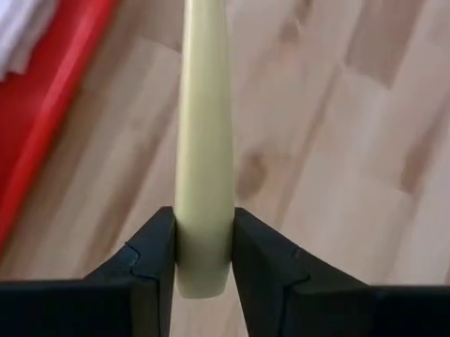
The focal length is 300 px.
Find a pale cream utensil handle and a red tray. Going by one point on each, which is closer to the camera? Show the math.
Pale cream utensil handle: pixel (203, 207), depth ≈ 9.2 cm
Red tray: pixel (12, 111), depth ≈ 19.5 cm
Compare the depths: 9.2 < 19.5
Answer: pale cream utensil handle
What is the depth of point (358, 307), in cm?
4.1
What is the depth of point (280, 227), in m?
0.205
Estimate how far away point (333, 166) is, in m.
0.209
